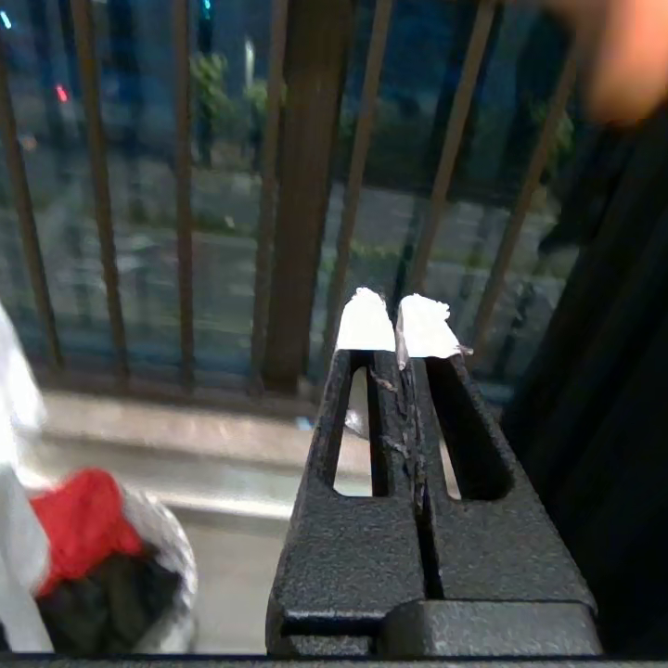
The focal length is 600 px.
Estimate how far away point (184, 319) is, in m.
1.082
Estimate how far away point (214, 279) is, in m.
1.023
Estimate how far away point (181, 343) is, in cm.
111.4
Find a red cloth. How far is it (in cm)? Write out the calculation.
Position in the image: (81, 507)
Endpoints: (55, 488), (90, 569)
Span in pixels = √((90 − 55)² + (569 − 488)²) = 88 px
True span ≈ 13.1 cm
Distance = focal length × true span / span in pixels = 600 × 13.1 / 88 = 89.3 cm
